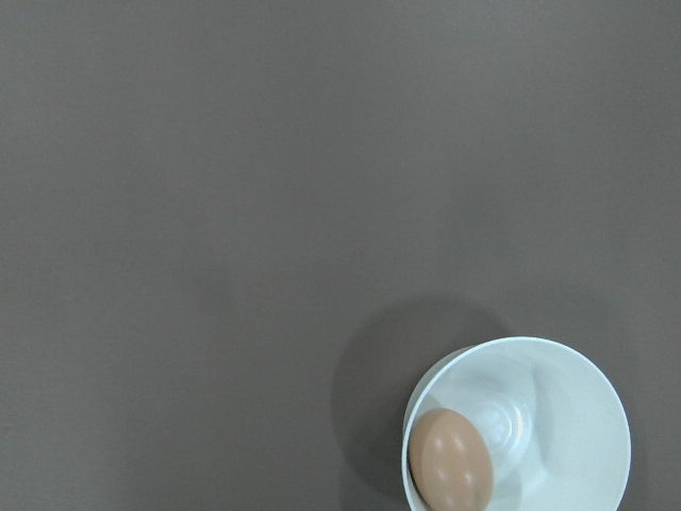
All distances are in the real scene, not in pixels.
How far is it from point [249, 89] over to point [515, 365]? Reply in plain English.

Straight-line distance, point [249, 89] to point [515, 365]: 8.5 inches.

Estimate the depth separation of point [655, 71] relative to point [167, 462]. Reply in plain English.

The additional distance from the camera to point [655, 71], beyond point [167, 462], is 1.6 inches.

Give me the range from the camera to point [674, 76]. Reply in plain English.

From the look of it, point [674, 76] is 12.1 inches from the camera.

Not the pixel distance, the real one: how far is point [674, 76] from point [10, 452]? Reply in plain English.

A string stretched from point [674, 76] to point [10, 452] would measure 17.4 inches.

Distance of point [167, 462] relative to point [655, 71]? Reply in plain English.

The distance of point [655, 71] from point [167, 462] is about 14.5 inches.

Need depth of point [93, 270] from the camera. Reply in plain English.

Measured from the camera, point [93, 270] is 10.4 inches away.

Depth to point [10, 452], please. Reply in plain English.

The distance between the lens and point [10, 452] is 10.1 inches.

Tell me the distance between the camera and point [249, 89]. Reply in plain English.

Point [249, 89] sits 10.8 inches from the camera.

